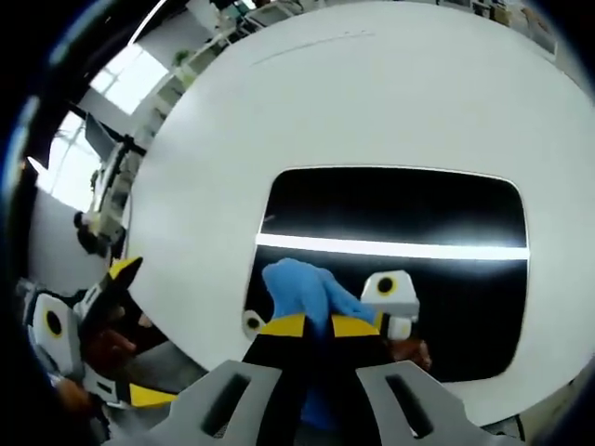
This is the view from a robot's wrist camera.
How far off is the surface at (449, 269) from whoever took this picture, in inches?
4.2
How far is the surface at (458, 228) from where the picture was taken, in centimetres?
11.1
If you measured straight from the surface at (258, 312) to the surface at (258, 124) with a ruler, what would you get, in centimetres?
22.8
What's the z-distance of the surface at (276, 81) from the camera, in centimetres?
26.3
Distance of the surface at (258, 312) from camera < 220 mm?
yes
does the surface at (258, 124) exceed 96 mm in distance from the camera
yes
